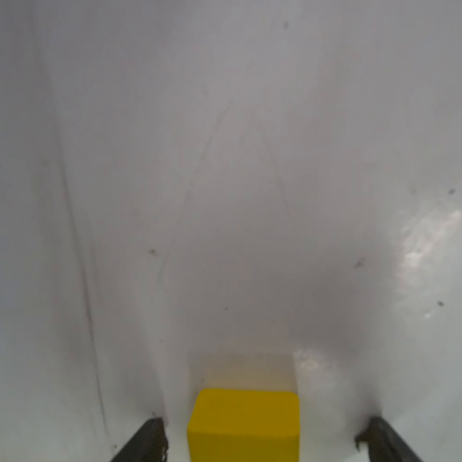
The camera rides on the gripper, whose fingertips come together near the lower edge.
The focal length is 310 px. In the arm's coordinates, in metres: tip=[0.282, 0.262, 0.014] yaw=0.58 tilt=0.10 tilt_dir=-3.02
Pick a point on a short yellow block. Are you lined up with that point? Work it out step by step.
Short yellow block: at (245, 454)
Going straight down, the gripper lands at: (265, 441)
Gap right in the picture: about -0.003 m
Gap up in the picture: about 0.013 m (measured parallel to the ground, though from here the point appears below the landing spot)
Picture right, in the arm's axes = (cos(yaw), sin(yaw)) = (cos(0.58), sin(0.58)) = (0.836, 0.548)
Picture up, in the arm's axes = (-sin(yaw), cos(yaw)) = (-0.548, 0.836)
Move = gap right * picture right + gap up * picture up = -0.003 * (0.836, 0.548) + 0.013 * (-0.548, 0.836) = (-0.010, 0.009) m
Target = tip + move = (0.282, 0.262) + (-0.010, 0.009) = (0.272, 0.271) m
Distance to move = sqrt((-0.010)^2 + 0.009^2) = 0.013 m
Lined up (within 0.02 m)? 0.013 < 0.02, so yes
